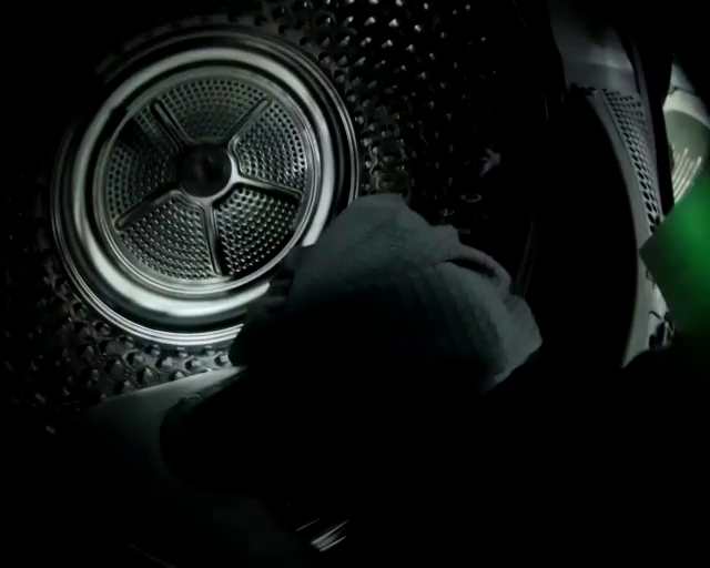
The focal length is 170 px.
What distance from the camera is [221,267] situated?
9.87 inches

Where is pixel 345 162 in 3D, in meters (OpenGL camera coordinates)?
(-0.027, 0.252, -0.305)

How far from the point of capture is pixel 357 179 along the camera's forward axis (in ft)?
1.088

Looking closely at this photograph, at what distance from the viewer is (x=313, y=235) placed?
32.0cm

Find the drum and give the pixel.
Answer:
[204,179]

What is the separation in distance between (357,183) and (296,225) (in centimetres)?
16.3

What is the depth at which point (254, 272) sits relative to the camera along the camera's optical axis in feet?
0.913

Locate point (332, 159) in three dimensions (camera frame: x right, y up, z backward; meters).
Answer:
(-0.053, 0.252, -0.292)

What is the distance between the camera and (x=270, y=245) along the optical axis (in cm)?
28.5

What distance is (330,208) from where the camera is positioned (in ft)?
1.066

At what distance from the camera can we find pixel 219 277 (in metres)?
0.251

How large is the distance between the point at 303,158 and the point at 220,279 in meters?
0.276

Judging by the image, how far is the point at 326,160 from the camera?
0.954ft
